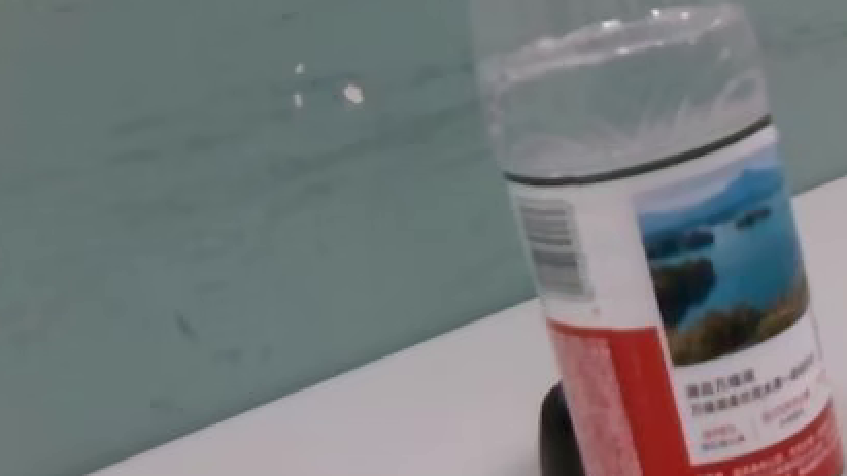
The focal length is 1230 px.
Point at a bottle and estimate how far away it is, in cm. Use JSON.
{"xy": [633, 141], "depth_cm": 26.7}
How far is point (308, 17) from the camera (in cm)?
55.4
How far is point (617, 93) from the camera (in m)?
0.266
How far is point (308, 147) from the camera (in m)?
0.563
